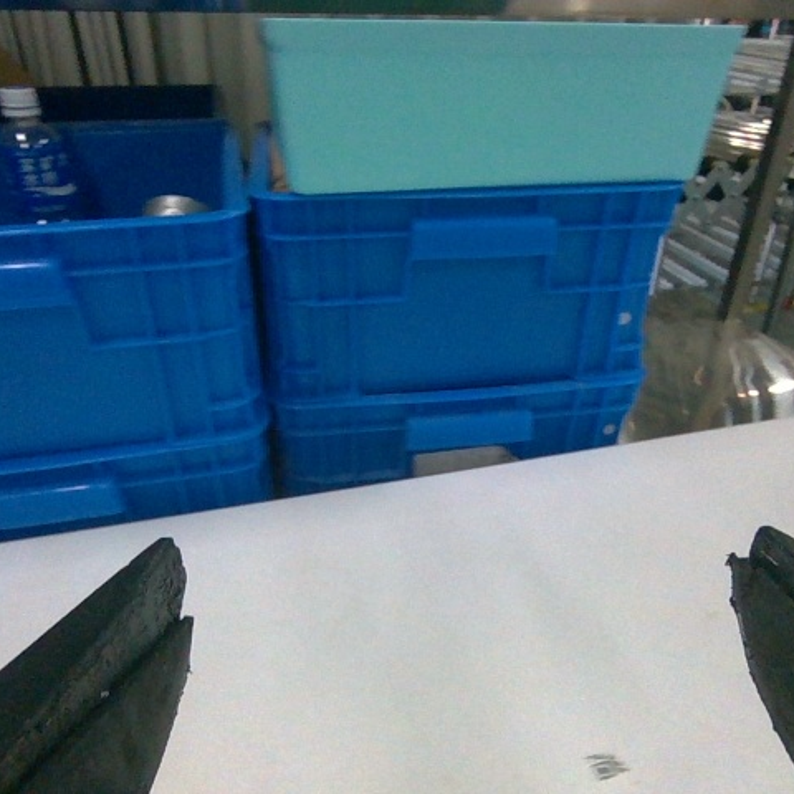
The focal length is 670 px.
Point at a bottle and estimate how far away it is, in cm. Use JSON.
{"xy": [33, 153], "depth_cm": 64.5}
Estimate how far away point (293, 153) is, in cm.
42.7
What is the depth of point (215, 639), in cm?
39.5
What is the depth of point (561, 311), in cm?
53.5
